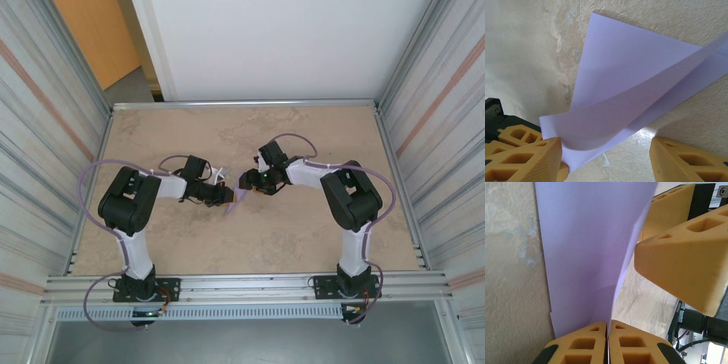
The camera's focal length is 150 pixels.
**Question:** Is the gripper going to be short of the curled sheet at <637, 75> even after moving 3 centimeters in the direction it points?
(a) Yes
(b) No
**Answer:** (b) No

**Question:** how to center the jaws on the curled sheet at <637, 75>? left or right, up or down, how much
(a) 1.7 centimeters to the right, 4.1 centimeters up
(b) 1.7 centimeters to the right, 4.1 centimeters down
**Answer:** (a) 1.7 centimeters to the right, 4.1 centimeters up

